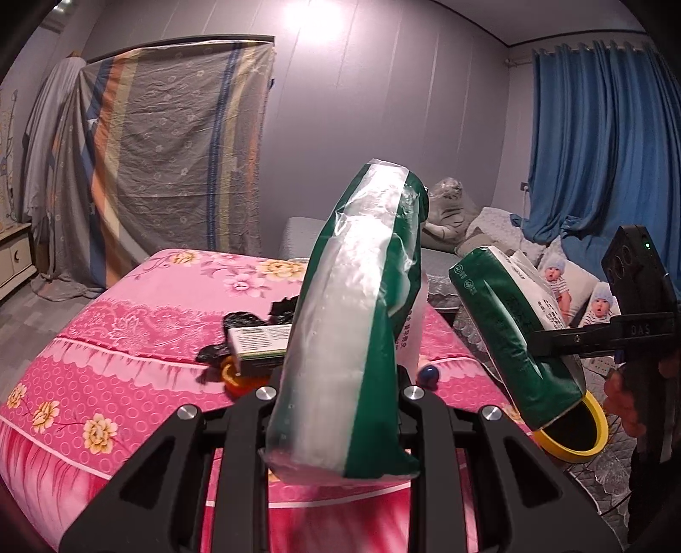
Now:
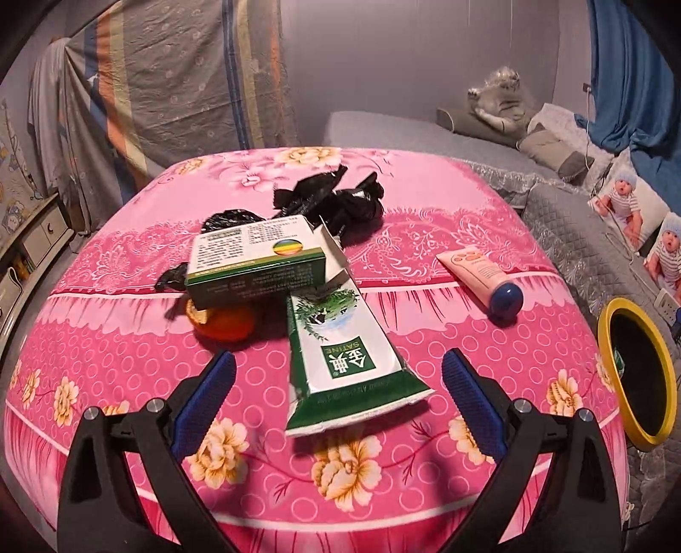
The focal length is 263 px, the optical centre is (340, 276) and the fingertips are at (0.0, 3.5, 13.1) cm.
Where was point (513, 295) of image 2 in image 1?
[432, 372]
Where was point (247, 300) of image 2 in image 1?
[273, 373]
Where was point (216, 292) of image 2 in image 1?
[258, 366]
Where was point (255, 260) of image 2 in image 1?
[280, 349]
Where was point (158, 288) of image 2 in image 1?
[198, 360]
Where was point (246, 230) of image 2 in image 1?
[266, 330]
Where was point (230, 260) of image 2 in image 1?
[264, 348]
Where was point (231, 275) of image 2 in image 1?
[270, 357]
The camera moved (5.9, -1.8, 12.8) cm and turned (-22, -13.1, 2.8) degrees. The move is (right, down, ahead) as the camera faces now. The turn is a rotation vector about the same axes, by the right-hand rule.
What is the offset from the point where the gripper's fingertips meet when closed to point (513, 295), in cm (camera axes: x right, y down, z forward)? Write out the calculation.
In image 1: (432, 372)
Lens distortion: too large to triangulate
Depth ≈ 18.4 cm
Right of the camera ≈ 14.4 cm
Down from the camera ≈ 1.6 cm
From the fingertips = (right, down, depth) - fingertips = (14.4, 1.6, 18.4) - (0.0, 3.5, 13.1) = (14.4, -1.9, 5.3) cm
Would the fingertips close on that exact spot? no
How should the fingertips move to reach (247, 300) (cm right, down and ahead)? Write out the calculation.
In image 1: (273, 373)
Lens distortion: small
Without the rotation = (273, 373) rotated by (22, 13.1, -2.8) degrees = (339, 268)
Parallax in x = 339 - 247 = 92 px
Pixels from centre = 339 - 340 = -1 px
Depth = (focal length × move right - pixels from centre × move ahead) / parallax = (263 × 5.9 - (-1) × 12.8) / 92 = (1551.7 - (-12.8)) / 92 = 1564.5 / 92 = 17.0 cm
Right of the camera ≈ -6.3 cm
Down from the camera ≈ 1.6 cm
From the fingertips = (right, down, depth) - fingertips = (-6.3, 1.6, 17.0) - (0.0, 3.5, 13.1) = (-6.3, -1.9, 3.9) cm
Would the fingertips close on that exact spot? no
